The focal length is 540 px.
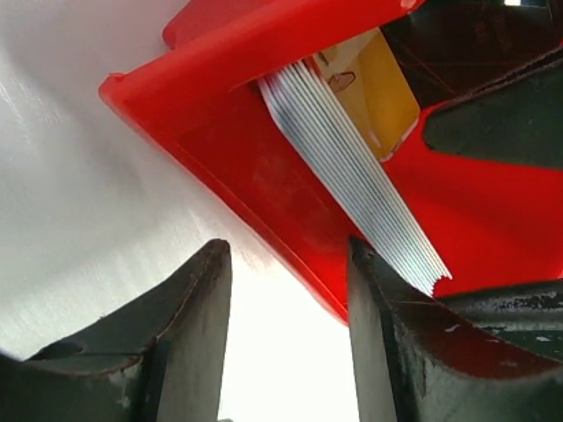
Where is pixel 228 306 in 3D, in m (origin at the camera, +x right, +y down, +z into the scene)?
(-0.014, 0.024, 0.140)

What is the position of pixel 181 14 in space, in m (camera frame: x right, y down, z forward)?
(-0.026, -0.050, 0.134)

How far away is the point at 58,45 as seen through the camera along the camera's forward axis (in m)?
0.122

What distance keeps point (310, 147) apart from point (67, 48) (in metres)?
0.064

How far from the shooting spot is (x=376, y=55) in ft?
0.571

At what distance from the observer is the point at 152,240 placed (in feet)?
0.511

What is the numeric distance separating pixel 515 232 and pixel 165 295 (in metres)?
0.115

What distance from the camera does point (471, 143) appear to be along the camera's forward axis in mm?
140

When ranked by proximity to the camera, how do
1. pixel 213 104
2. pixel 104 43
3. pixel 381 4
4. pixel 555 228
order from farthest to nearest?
pixel 555 228 → pixel 104 43 → pixel 213 104 → pixel 381 4

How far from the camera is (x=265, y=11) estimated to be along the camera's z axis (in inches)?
3.50

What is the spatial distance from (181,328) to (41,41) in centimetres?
7.7

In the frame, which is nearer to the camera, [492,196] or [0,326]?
[0,326]

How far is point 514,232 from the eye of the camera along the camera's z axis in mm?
166

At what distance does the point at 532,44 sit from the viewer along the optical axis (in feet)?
0.582

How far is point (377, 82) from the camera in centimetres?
17.9

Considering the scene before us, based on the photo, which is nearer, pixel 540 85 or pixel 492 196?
pixel 540 85

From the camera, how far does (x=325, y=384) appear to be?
0.231 m

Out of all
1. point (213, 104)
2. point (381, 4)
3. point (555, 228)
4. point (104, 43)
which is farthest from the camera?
point (555, 228)

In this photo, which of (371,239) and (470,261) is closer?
(371,239)

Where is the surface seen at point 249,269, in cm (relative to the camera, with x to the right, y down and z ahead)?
(-1.1, 1.9, 18.3)

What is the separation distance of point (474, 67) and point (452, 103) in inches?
2.27

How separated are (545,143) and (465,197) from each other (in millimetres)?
49
